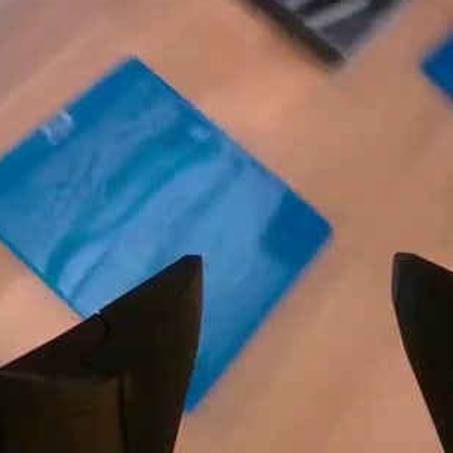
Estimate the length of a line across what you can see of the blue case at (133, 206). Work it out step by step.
True span ~ 17.2 cm
Edge pixels: (40, 126), (263, 319)
Span in pixels = sqrt((263 - 40)**2 + (319 - 126)**2) = 295 px
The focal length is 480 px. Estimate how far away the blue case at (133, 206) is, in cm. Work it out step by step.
Distance from the camera = focal length * true span / span in pixels = 480 * 17.2 / 295 = 28.0 cm
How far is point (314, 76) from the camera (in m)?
0.347
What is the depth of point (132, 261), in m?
0.267
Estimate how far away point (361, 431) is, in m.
0.266
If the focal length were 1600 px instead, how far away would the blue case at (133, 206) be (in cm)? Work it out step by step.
Distance from the camera = focal length * true span / span in pixels = 1600 * 17.2 / 295 = 93.3 cm
